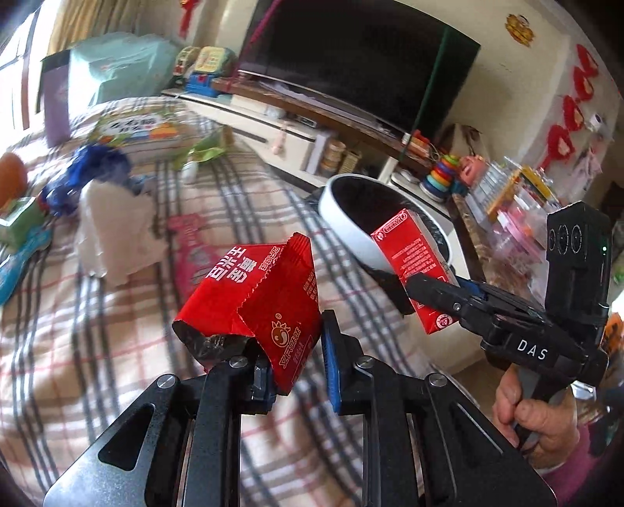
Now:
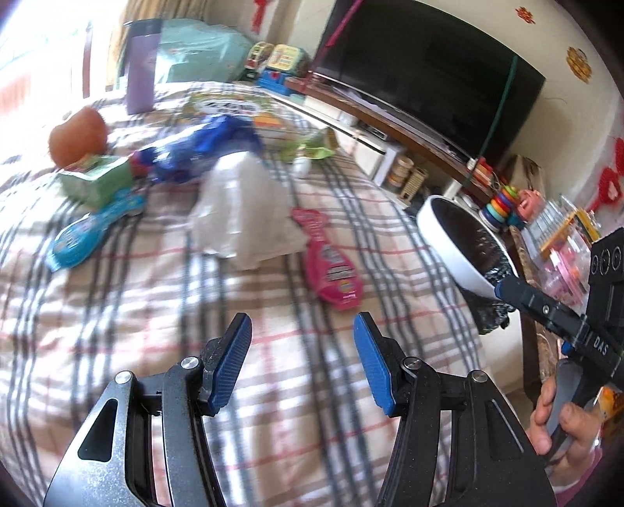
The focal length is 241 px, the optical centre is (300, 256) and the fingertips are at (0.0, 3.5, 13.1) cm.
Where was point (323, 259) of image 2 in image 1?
[190, 264]
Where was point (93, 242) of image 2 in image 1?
[14, 280]
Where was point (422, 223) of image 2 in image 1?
[324, 206]
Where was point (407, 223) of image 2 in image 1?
[301, 208]
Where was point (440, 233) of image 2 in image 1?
[339, 212]
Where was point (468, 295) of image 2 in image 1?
[379, 275]
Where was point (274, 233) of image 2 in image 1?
[136, 247]
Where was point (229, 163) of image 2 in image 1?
[84, 193]
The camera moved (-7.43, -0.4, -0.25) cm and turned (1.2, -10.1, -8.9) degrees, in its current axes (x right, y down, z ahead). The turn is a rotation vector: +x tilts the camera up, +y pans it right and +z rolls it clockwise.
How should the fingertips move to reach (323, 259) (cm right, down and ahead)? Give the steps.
Match in image 1: (190, 264)
Lens distortion: too large to triangulate
Estimated depth ≈ 19.1 cm
Right of the camera = (x − centre x) × depth ÷ focal length = (323 − 300) × 19.1 ÷ 241 = 1.8 cm
Down from the camera = (y − centre y) × depth ÷ focal length = (259 − 256) × 19.1 ÷ 241 = 0.2 cm
Offset = (right, down, depth) − fingertips = (1.8, 0.2, 19.1) − (0.0, 3.5, 13.1) = (1.8, -3.3, 6.0) cm
Is that point where the fingertips would close? no
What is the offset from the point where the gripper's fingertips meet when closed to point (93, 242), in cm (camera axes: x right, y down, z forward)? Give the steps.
Match in image 1: (14, 280)
Lens distortion: too large to triangulate
Estimated depth ≈ 13.8 cm
Right of the camera ≈ -16.3 cm
Down from the camera ≈ -1.1 cm
Offset = (right, down, depth) − fingertips = (-16.3, -1.1, 13.8) − (0.0, 3.5, 13.1) = (-16.3, -4.6, 0.7) cm
Is that point where the fingertips would close? no
